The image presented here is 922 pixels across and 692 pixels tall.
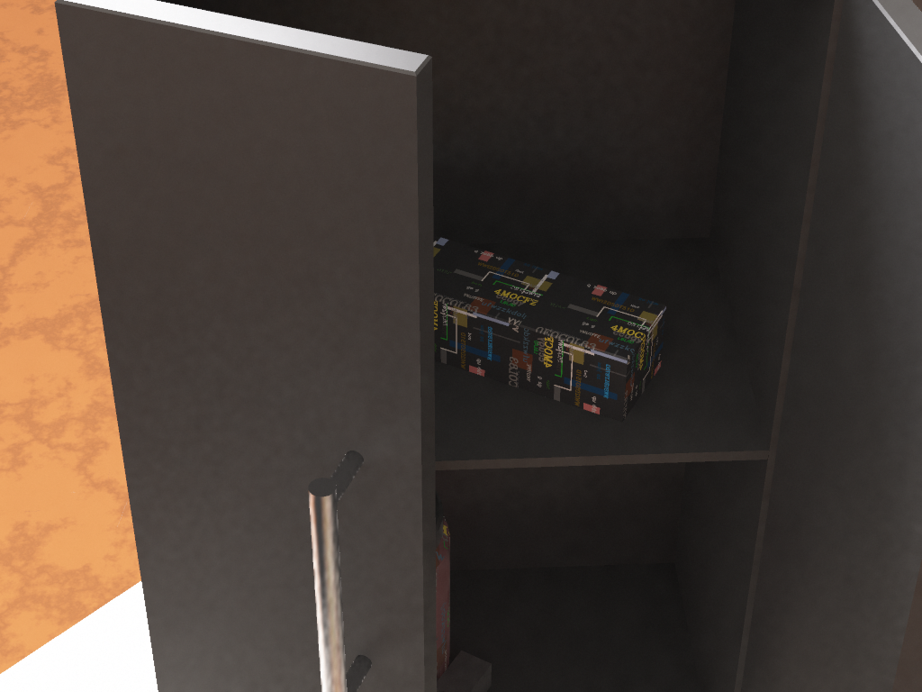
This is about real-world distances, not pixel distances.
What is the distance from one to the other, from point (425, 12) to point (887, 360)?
0.302m

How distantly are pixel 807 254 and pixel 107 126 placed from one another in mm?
287

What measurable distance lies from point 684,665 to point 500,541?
0.131m

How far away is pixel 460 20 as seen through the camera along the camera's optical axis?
0.865 m

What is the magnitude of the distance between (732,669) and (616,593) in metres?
0.163

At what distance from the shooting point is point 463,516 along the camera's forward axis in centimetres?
106.8

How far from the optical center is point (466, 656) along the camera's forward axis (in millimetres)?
1017

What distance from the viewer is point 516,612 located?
3.505 feet

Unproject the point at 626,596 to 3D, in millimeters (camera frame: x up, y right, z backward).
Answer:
(-149, 98, -1078)

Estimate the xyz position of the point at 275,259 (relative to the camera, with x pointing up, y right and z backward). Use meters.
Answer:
(0.032, -0.069, -0.683)

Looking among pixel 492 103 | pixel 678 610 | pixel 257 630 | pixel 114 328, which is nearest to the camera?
pixel 114 328

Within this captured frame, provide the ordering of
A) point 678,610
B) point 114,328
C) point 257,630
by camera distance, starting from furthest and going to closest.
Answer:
point 678,610 → point 257,630 → point 114,328

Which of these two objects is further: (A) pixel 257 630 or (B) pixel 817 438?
(A) pixel 257 630

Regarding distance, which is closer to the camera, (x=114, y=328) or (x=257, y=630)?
(x=114, y=328)

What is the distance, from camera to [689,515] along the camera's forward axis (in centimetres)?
104.3

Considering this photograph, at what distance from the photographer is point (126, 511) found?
2.067 metres

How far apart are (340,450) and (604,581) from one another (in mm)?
394

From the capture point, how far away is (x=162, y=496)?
0.790 meters

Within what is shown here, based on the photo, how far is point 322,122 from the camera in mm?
636

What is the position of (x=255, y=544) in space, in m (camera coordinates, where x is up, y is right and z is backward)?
(-0.086, -0.089, -0.786)

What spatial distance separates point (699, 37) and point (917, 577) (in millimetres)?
315

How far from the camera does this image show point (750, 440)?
2.712 feet

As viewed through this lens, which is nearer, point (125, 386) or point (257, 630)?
point (125, 386)
